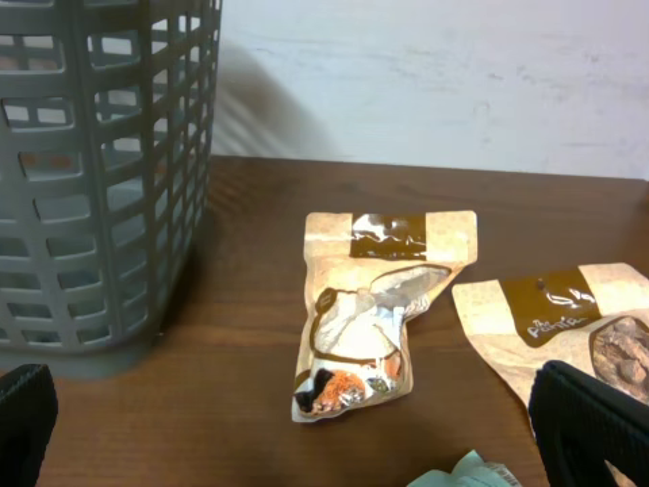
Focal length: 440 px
Q: quick check: point (548, 249) or point (61, 464) closer to cam?
A: point (61, 464)
Q: Quick one: depth of point (326, 420), in mm?
A: 282
Q: For the log: distance between point (310, 172) and point (553, 253), in mm?
A: 303
